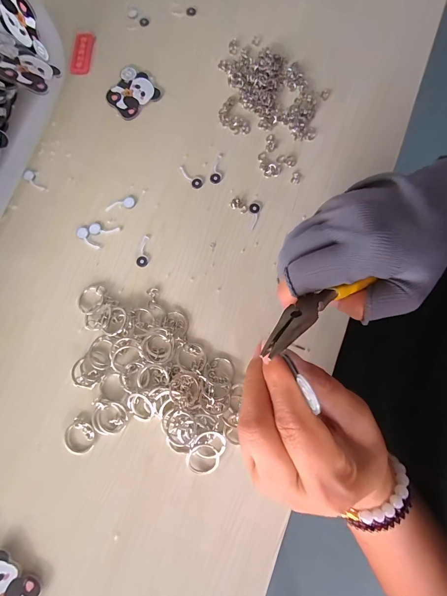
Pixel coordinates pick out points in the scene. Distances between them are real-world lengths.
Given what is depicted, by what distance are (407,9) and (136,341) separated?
1.813 ft

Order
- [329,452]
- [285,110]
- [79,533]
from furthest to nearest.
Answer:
[285,110] > [79,533] > [329,452]

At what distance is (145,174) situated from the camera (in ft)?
0.914

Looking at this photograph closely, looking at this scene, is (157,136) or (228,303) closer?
(228,303)

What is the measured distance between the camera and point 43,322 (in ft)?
0.844

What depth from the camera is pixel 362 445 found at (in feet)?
0.520

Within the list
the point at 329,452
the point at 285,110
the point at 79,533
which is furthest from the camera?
the point at 285,110

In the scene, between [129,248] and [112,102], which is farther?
[112,102]

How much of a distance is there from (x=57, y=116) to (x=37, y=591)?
0.398 metres

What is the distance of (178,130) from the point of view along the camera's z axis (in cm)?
28.9

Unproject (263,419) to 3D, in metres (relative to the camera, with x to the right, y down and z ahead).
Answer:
(0.019, 0.059, 0.144)

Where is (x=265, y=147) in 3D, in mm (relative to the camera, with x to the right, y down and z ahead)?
(39, -140, 279)

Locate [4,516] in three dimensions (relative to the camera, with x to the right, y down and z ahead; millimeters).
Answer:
(-169, 169, 231)

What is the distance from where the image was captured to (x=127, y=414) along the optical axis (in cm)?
23.8

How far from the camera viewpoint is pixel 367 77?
0.503m

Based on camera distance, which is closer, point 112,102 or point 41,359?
point 41,359

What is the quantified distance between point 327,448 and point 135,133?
11.93 inches

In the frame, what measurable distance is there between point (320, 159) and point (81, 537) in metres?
0.383

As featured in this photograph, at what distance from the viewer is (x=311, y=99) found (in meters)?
0.281

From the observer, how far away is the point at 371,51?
18.24 inches

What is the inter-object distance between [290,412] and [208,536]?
0.706 feet

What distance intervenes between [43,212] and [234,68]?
23.1cm

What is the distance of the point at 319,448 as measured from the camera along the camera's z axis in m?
0.136
